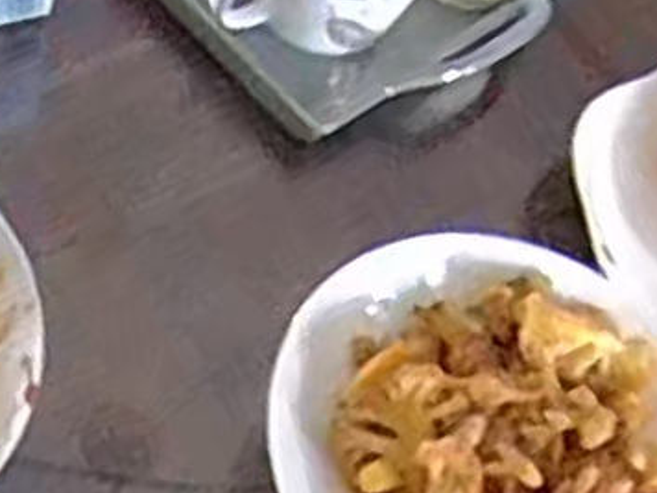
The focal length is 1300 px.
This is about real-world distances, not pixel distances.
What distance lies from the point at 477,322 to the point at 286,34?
17.8 centimetres

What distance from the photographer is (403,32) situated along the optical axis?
68.7 centimetres

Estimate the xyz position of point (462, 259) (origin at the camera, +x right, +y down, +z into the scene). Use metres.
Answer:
(0.058, 0.006, 0.575)

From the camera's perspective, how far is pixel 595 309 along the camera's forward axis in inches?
23.24

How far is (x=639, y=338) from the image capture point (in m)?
0.582

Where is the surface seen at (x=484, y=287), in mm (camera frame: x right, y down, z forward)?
(68, 18, 582)

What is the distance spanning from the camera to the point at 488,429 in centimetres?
52.7

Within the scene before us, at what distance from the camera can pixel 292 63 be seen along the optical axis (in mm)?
675

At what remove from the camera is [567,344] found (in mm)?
561

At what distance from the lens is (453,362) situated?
56.5cm

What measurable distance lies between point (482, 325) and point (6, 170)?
0.890ft

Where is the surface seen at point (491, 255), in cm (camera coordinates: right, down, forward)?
(7.1, 0.4, 57.8)

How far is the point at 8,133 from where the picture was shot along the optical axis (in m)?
0.677

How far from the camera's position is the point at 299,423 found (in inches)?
20.75
